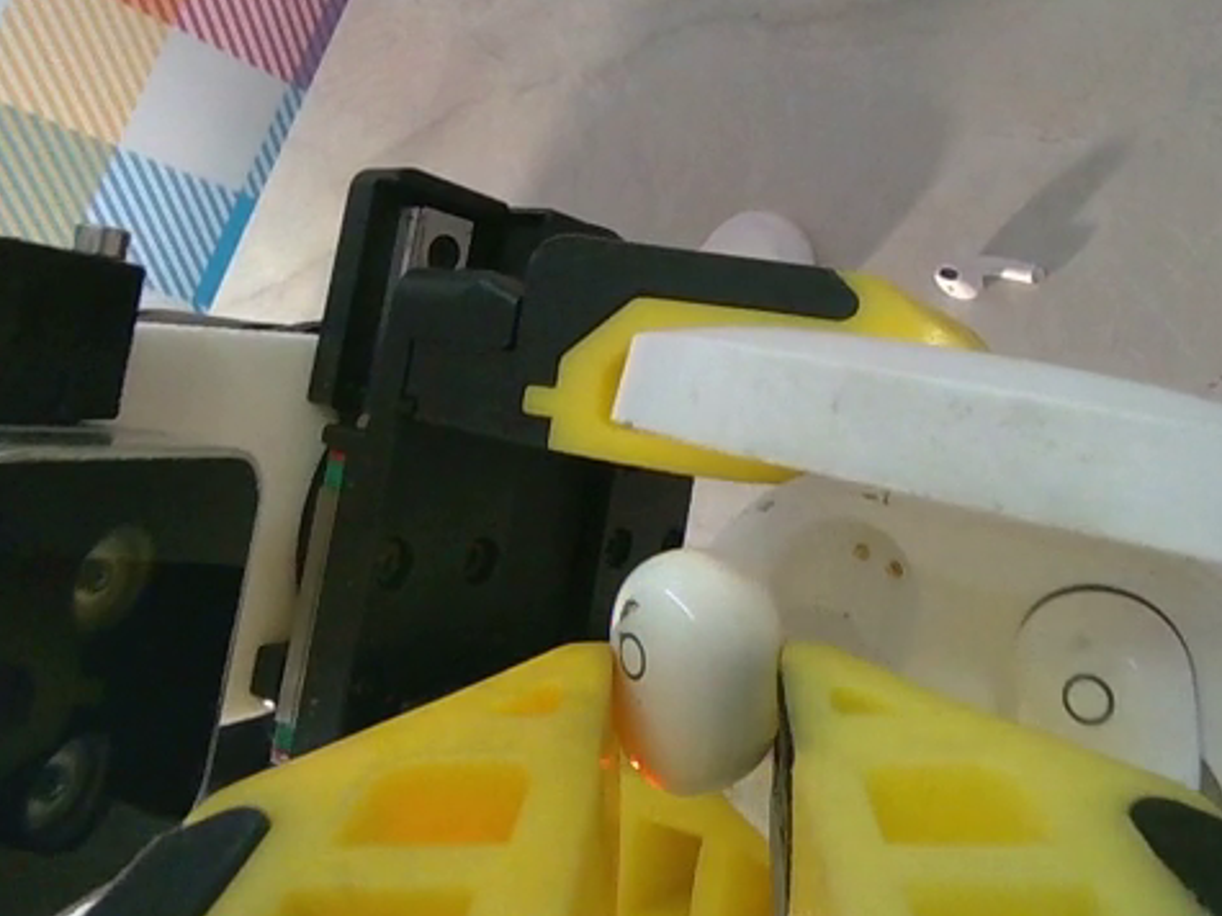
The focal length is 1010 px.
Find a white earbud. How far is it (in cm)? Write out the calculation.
Position in the image: (688, 672)
Opposite edges: (695, 551), (695, 793)
Span in the image = 793 - 551 = 242 px
Actual span ≈ 2.0 cm
Distance from the camera = focal length * actual span / span in the image = 1010 * 2.0 / 242 = 8.3 cm
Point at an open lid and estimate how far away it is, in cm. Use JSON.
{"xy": [999, 448], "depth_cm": 6.3}
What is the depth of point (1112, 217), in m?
0.312
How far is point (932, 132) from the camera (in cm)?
36.1
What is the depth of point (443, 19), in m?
0.592
